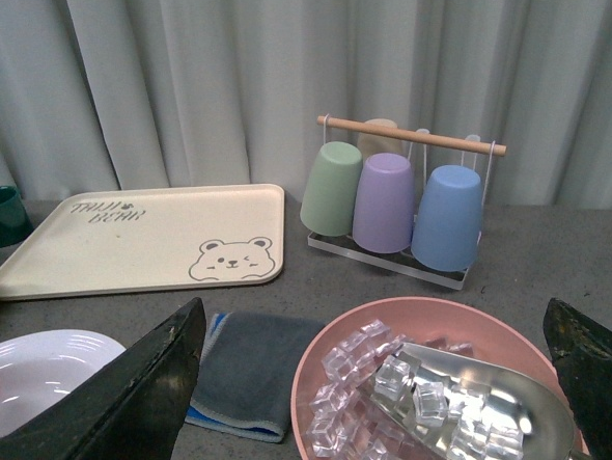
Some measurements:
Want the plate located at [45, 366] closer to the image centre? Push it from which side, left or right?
Left.

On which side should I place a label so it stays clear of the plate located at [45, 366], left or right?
Right.

